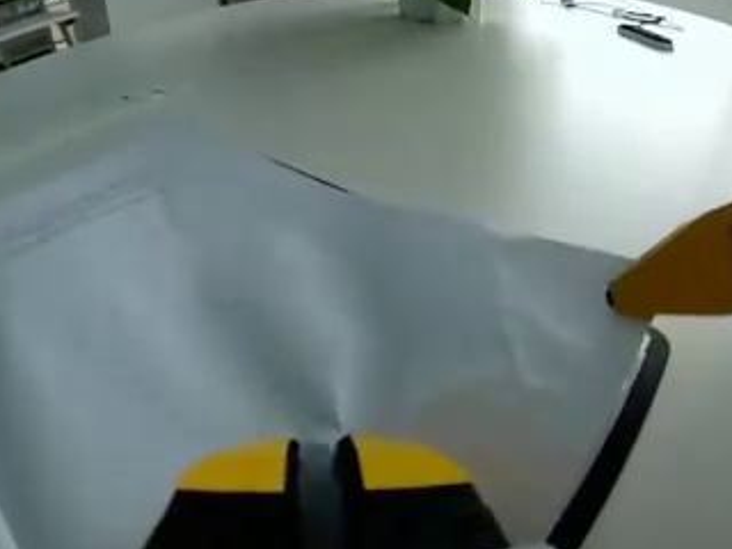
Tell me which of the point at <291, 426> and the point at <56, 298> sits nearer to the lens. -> The closer one is the point at <291, 426>.
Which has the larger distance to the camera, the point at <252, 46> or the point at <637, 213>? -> The point at <252, 46> is farther.
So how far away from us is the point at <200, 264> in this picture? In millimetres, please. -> Maybe 188 millimeters.
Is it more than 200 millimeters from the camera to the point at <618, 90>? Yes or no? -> Yes.
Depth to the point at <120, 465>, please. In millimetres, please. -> I'd say 114 millimeters.
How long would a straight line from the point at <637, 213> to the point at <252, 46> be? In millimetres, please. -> About 505 millimeters, straight-line.
